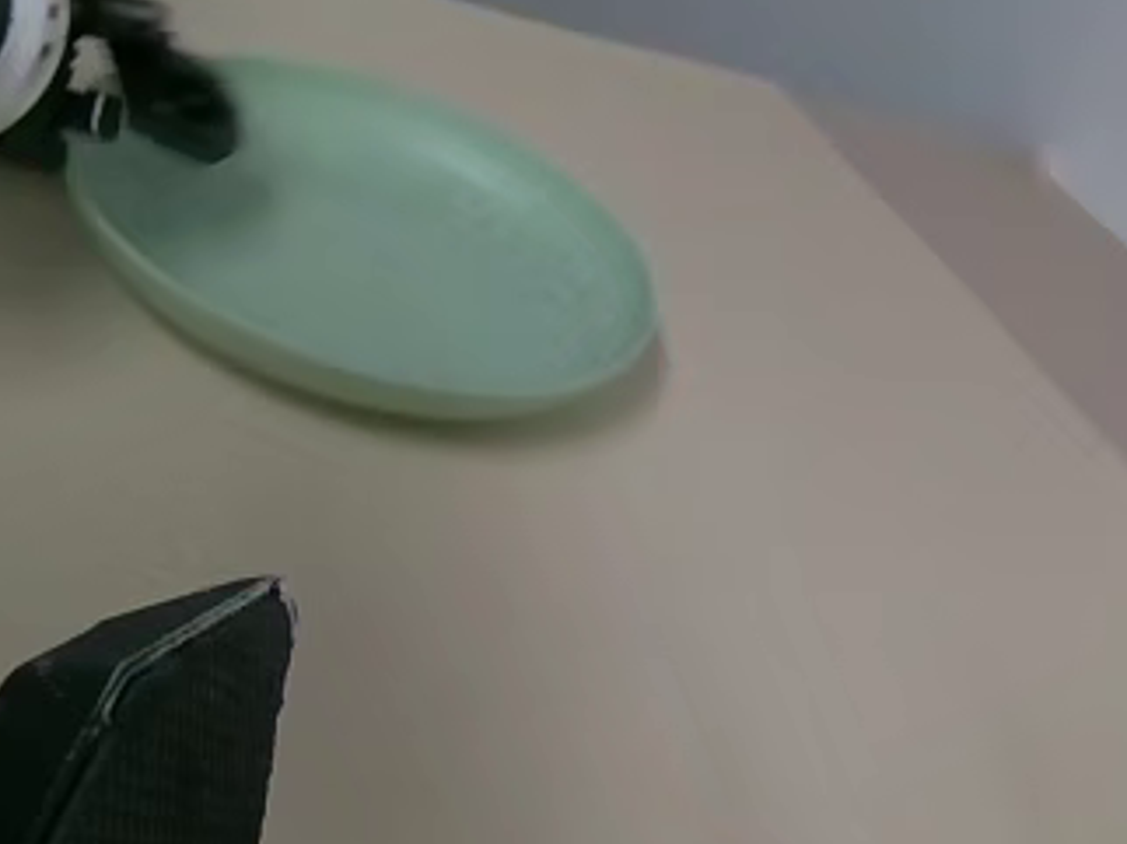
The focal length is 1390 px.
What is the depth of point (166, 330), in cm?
38.7
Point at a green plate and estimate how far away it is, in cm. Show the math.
Pixel: (390, 257)
Endpoints: (79, 149), (647, 338)
Apparent span = sqrt((647 - 79)^2 + (338 - 149)^2) = 599 px
True span ≈ 19.0 cm
Distance = focal length * true span / apparent span = 1390 * 19.0 / 599 = 44.1 cm
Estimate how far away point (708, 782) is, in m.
0.339
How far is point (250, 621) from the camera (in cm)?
9.3
